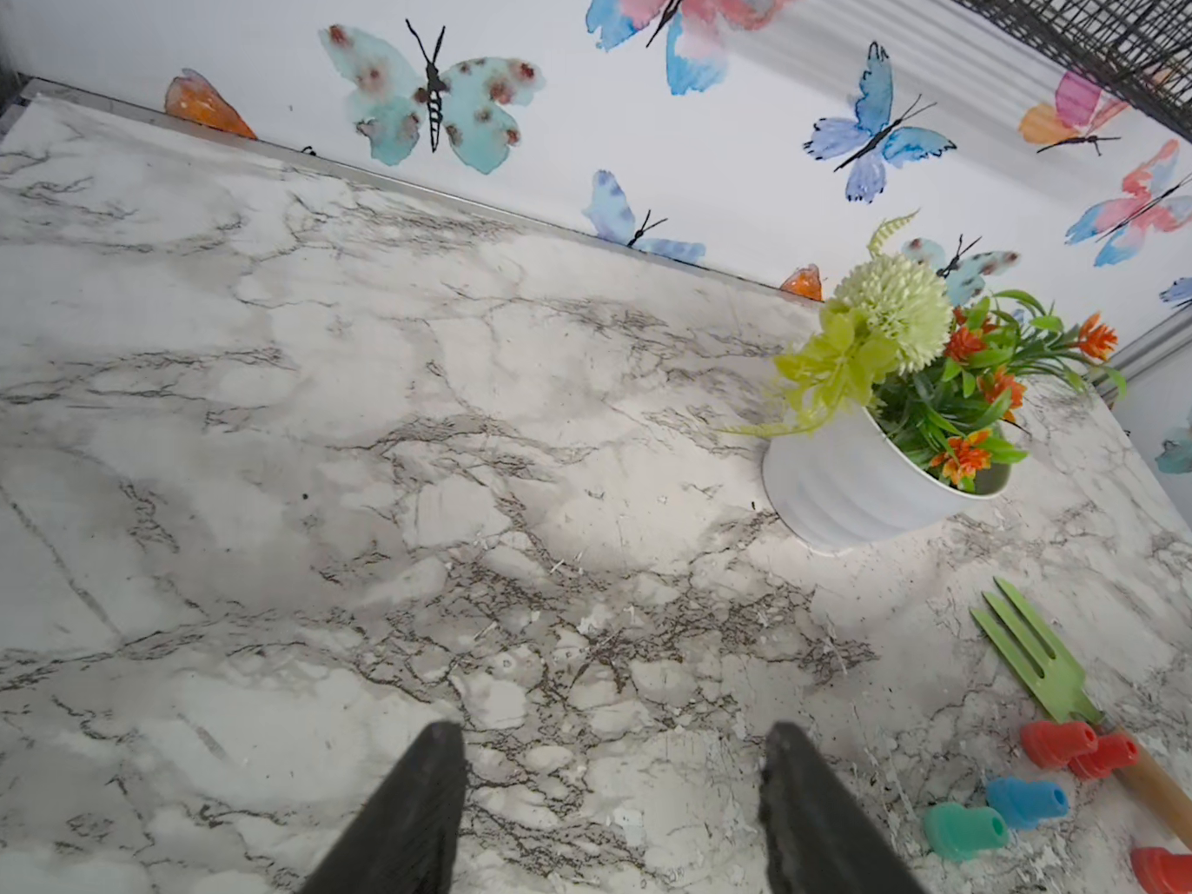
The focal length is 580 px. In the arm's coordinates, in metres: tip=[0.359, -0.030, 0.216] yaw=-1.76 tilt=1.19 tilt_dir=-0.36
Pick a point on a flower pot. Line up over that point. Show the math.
Flower pot: pixel (850, 492)
Going straight down, the gripper lands at: (414, 857)
Gap right in the picture ≈ 0.216 m
Gap up in the picture ≈ 0.171 m
Picture right, in the arm's axes = (cos(yaw), sin(yaw)) = (cos(-1.76), sin(-1.76)) = (-0.188, -0.982)
Picture up, in the arm's axes = (-sin(yaw), cos(yaw)) = (0.982, -0.188)
Move = gap right × picture right + gap up × picture up = 0.216 × (-0.188, -0.982) + 0.171 × (0.982, -0.188) = (0.127, -0.244) m
Target = tip + move = (0.359, -0.030) + (0.127, -0.244) = (0.486, -0.274) m
Distance to move = √(0.127² + (-0.244)²) = 0.275 m
Lined up before moving (within 0.02 m)? 0.275 ≥ 0.02, so no
